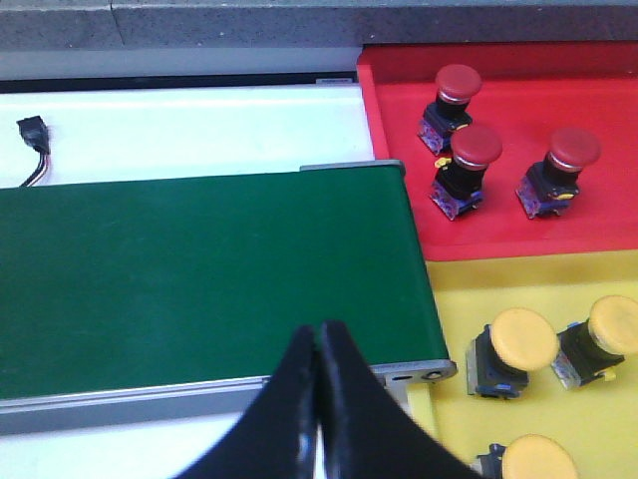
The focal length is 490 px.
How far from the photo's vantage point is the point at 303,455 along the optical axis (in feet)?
0.21

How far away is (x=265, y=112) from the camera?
0.49 m

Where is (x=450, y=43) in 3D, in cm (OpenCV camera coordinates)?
(13.0, -17.9, 47.9)

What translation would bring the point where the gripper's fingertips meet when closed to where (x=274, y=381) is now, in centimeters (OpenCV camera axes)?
(-1.0, -0.5, -3.0)

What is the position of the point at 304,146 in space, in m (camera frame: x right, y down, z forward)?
(-0.011, -0.078, 0.469)

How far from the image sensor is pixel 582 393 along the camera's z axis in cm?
34.1

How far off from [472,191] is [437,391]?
6.21 inches

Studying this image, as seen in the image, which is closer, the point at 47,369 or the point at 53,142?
the point at 47,369

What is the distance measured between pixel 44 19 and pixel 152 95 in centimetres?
11.1

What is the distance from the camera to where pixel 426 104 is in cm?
50.5

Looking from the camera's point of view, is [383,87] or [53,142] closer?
[53,142]

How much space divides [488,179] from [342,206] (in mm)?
174

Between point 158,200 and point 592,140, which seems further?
point 592,140

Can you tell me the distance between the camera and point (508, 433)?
326 millimetres

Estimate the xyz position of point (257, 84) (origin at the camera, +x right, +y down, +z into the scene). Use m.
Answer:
(-0.061, -0.151, 0.518)

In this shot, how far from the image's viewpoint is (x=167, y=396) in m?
0.28

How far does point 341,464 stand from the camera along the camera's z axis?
0.06m

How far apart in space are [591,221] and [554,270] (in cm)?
7.7

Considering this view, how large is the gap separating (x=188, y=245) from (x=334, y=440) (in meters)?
0.27

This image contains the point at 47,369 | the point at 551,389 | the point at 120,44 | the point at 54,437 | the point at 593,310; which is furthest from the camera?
the point at 120,44

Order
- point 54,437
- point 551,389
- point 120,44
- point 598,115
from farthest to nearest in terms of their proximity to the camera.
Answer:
point 598,115
point 120,44
point 551,389
point 54,437

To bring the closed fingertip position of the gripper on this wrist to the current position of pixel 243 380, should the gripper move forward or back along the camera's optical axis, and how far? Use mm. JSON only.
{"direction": "forward", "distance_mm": 161}

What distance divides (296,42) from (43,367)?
1.124ft

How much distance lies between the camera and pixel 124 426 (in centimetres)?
32.5

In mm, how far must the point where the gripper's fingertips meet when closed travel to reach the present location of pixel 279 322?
183

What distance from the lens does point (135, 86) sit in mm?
509

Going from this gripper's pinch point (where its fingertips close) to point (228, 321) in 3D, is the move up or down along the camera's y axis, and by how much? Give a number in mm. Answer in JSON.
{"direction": "down", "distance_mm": 24}
